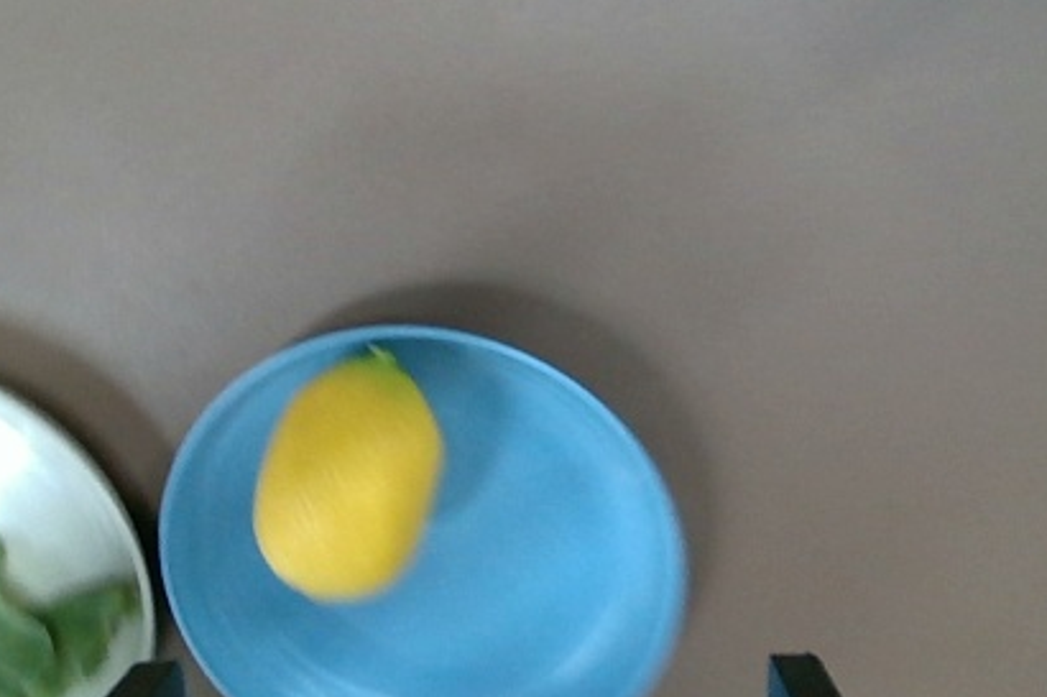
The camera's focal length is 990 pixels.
Input: I'm curious how long the lemon @ 353,450 is. Answer in inches. No need to be exact. Answer in a sentence.
Output: Based on the photo, the length of the lemon @ 353,450 is estimated at 4 inches.
Input: Say the depth of the lemon @ 353,450. Answer in inches. No need to be exact. Answer in a sentence.
Output: The distance between the lens and the lemon @ 353,450 is 13 inches.
